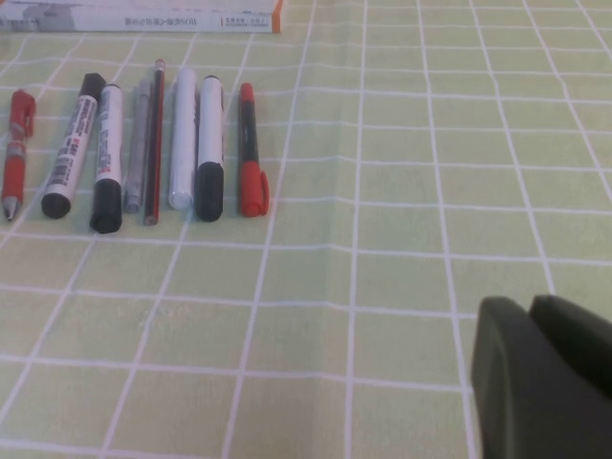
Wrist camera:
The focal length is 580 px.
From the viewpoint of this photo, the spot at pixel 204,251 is 0.31 meters away.
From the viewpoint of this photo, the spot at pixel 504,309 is 0.10 meters away.
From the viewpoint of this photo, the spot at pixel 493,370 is 0.10 meters away.
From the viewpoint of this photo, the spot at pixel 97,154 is 0.37 meters away.
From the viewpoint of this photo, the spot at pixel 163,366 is 0.25 meters away.
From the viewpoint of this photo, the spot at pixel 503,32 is 0.48 meters away.
